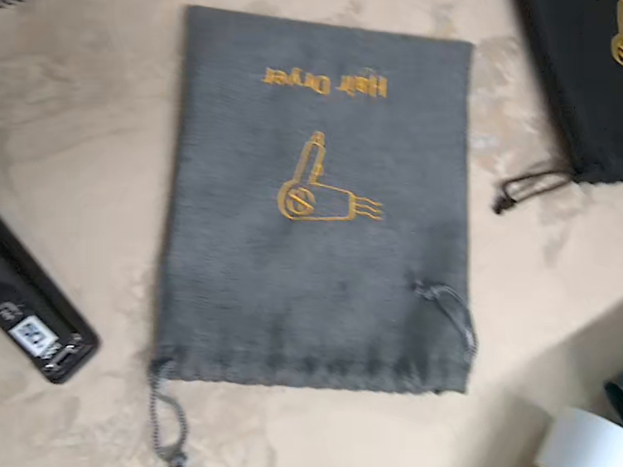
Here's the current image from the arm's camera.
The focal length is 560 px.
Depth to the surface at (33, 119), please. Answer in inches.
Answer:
14.9 inches
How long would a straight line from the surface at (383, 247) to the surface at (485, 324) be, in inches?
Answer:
3.4 inches
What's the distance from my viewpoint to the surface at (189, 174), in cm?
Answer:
37.2 centimeters
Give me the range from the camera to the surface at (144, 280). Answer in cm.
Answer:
35.9 centimeters
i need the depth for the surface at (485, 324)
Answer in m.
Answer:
0.377 meters
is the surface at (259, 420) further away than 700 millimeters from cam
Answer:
no
